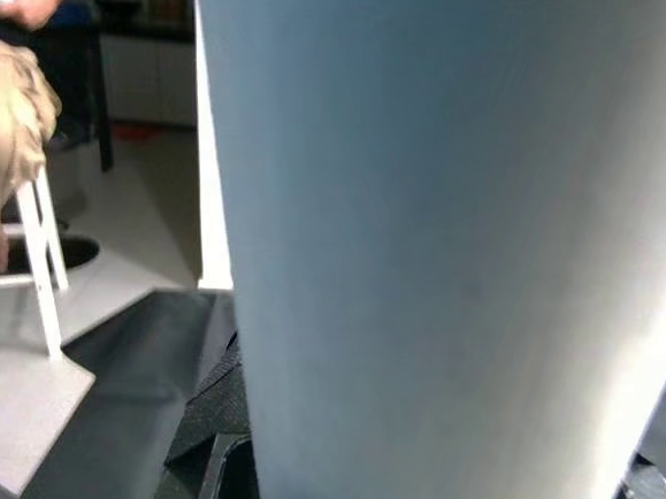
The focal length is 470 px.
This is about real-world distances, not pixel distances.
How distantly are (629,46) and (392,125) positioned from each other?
1.9 cm

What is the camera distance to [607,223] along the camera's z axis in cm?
4.0

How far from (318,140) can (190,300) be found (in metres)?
0.448

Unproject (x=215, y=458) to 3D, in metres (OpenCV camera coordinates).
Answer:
(-0.016, 0.028, 0.063)

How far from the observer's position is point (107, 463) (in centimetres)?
29.8

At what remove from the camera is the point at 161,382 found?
364 mm

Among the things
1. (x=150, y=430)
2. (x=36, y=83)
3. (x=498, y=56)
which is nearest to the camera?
(x=498, y=56)

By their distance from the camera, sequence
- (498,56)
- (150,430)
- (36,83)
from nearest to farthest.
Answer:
(498,56) → (150,430) → (36,83)

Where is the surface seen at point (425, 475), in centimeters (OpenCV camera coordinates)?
(1.1, 2.6, 5.4)

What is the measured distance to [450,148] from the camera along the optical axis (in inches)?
1.50

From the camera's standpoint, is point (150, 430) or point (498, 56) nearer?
point (498, 56)

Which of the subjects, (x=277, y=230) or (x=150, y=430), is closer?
(x=277, y=230)

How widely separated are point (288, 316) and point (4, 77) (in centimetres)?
118.4

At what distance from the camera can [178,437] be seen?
0.067 m

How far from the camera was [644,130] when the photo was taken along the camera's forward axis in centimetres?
3.7

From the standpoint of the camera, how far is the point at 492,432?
0.165 ft

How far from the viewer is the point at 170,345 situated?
40.2cm

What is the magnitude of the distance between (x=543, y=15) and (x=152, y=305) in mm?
464

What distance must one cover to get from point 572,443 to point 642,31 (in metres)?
0.043

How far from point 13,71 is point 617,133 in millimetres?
1245

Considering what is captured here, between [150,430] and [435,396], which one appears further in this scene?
[150,430]

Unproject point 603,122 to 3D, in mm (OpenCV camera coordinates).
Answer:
(22, -10, 37)

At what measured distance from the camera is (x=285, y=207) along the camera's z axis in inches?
1.79
